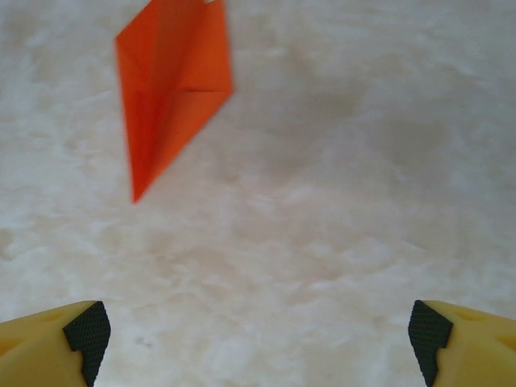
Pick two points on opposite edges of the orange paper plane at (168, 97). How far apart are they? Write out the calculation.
Physical size ≈ 9.7 cm
Edge pixels: (123, 103), (232, 91)
Apparent size = √((232 − 123)² + (103 − 91)²) = 110 px
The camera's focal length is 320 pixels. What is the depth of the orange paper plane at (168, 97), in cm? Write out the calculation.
Distance from the camera = focal length × physical size ÷ apparent size = 320 × 9.7 ÷ 110 = 28.2 cm
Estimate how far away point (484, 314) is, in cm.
7.8
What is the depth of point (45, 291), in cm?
26.7
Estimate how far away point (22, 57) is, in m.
0.311
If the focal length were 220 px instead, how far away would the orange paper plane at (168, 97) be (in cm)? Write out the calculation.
Distance from the camera = focal length × physical size ÷ apparent size = 220 × 9.7 ÷ 110 = 19.4 cm
